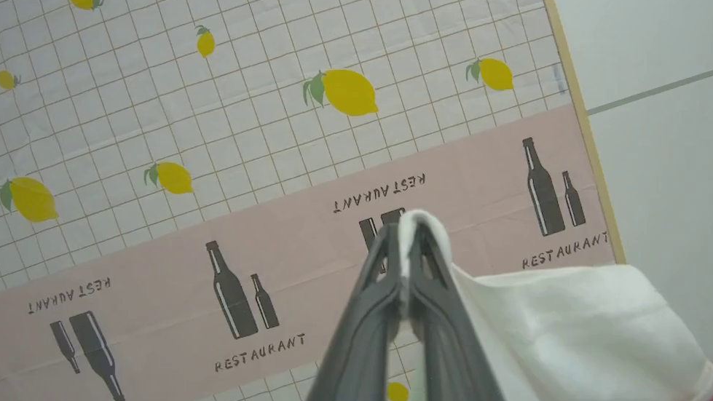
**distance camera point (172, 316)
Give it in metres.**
Depth: 0.635 m.

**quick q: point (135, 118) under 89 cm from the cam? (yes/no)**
Yes

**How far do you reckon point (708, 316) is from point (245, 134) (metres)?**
Around 1.066 m, point to point.

